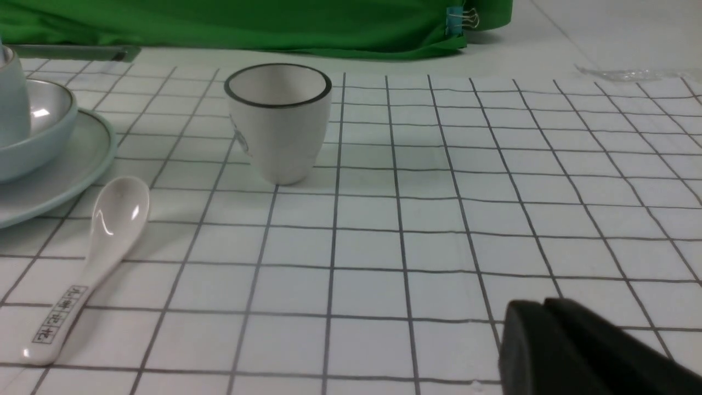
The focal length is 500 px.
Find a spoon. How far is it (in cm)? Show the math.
Location: (120, 213)
Opposite edges: (46, 364), (137, 178)
Span in pixels = sqrt((137 - 46)**2 + (364 - 178)**2) = 207 px
Actual span ~ 13.0 cm
Distance = focal length * actual span / span in pixels = 500 * 13.0 / 207 = 31.4 cm
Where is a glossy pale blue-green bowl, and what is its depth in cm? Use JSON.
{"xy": [25, 155], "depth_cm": 33.7}
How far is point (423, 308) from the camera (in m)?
0.30
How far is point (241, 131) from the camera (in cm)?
35.6
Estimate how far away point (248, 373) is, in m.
0.26
